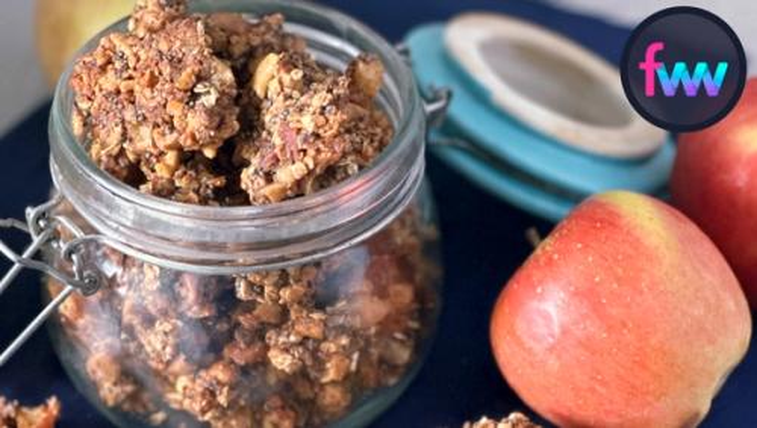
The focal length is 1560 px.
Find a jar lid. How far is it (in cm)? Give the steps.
Position in the image: (524, 142)
Edges: (412, 67), (660, 191)
Size in pixels = sqrt((660 - 412)**2 + (191 - 67)**2) = 277 px
Physical size ~ 9.5 cm
Depth = focal length * physical size / size in pixels = 1560 * 9.5 / 277 = 53.5 cm
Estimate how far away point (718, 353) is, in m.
0.44
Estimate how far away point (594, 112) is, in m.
0.57
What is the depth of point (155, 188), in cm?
41.8
